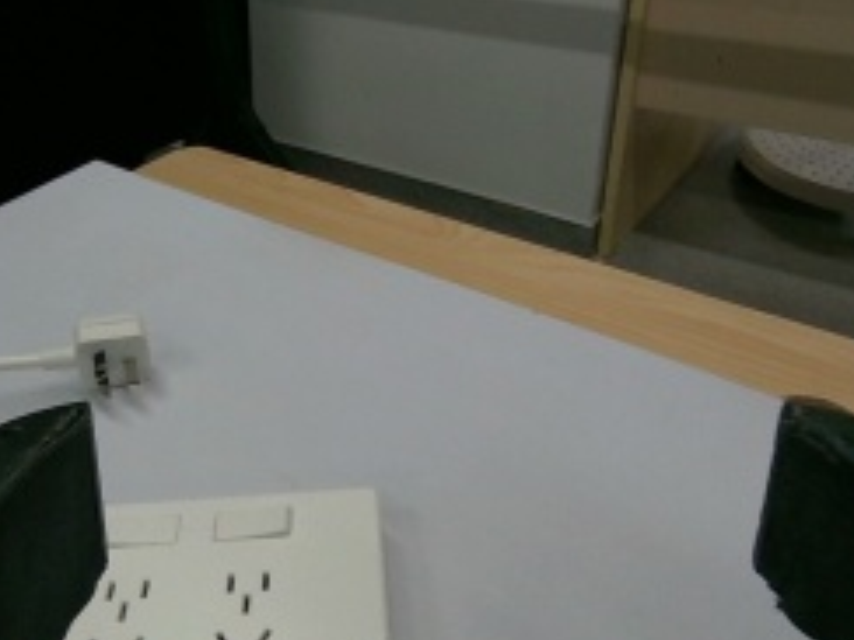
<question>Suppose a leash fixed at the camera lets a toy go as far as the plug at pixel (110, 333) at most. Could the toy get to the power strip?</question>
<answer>yes</answer>
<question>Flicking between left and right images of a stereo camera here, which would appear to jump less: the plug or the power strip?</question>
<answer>the plug</answer>
